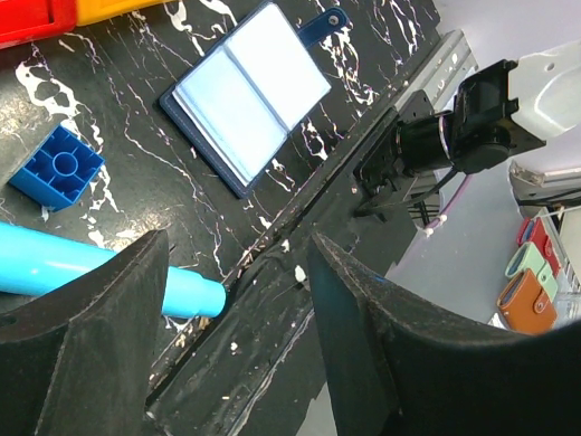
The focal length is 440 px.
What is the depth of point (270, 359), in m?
0.35
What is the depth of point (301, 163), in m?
0.41
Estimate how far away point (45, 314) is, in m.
0.08
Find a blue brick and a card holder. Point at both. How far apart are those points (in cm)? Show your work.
Blue brick: at (55, 177), depth ≈ 23.3 cm
Card holder: at (524, 303), depth ≈ 62.0 cm
Gap across the image ≈ 53.2 cm
Depth gap = 62.0 - 23.3 = 38.7 cm
Total distance = √(gap across the image² + depth gap²) = √(53.2² + 38.7²) = 65.8 cm
